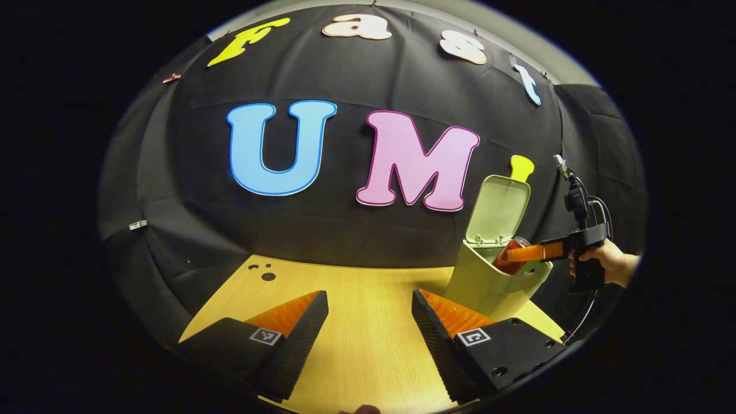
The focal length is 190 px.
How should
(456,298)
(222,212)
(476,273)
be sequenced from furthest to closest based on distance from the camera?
(222,212)
(456,298)
(476,273)

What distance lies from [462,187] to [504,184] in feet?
0.570

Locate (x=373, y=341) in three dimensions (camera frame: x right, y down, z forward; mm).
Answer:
(10, 356, 340)

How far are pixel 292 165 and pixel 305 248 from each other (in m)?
0.313

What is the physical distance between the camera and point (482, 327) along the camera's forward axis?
67 mm

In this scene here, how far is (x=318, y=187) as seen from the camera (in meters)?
0.496

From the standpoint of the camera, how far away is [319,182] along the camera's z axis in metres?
0.490

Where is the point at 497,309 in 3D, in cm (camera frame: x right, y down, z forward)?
(26.1, 22.6, 25.8)

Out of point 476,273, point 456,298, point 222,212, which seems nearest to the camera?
point 476,273

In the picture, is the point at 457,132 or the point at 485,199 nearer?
the point at 485,199

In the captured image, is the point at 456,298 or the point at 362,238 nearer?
the point at 456,298

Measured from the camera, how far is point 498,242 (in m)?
0.419

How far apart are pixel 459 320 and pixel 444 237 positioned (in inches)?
22.73

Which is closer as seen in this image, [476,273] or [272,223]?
[476,273]

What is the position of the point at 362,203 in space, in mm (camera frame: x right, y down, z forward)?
(-20, -26, 532)

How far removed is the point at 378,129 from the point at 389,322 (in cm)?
59.1

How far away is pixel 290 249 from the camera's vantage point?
0.584 m

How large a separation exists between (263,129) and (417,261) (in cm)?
71.4

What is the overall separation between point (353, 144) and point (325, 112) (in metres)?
0.126

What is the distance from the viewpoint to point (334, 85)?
1.226 ft

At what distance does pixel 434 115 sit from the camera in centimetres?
44.0

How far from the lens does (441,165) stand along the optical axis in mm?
505

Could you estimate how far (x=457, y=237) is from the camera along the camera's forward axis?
0.618 meters
